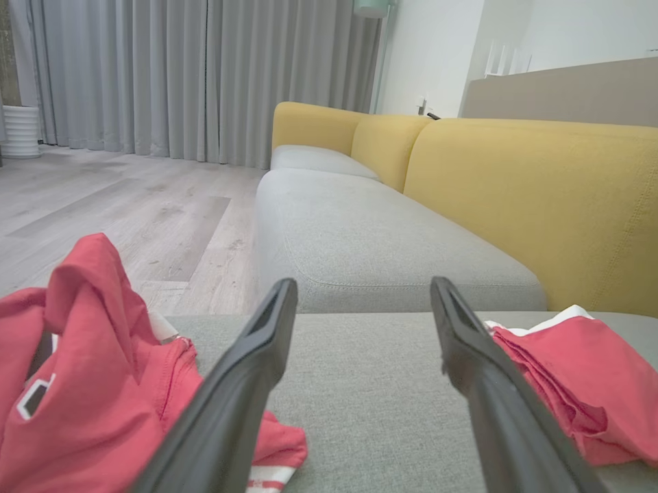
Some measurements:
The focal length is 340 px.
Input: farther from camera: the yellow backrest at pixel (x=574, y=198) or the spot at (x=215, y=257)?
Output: spot at (x=215, y=257)
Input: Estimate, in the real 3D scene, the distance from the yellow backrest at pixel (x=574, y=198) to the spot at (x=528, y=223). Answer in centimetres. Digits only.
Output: 13.1
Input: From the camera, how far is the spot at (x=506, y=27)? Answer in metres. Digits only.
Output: 1.600
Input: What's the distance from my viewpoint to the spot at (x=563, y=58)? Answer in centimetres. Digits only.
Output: 138.8
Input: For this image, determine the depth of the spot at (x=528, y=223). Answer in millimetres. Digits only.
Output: 788
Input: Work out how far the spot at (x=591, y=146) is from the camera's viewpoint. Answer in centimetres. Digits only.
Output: 66.0
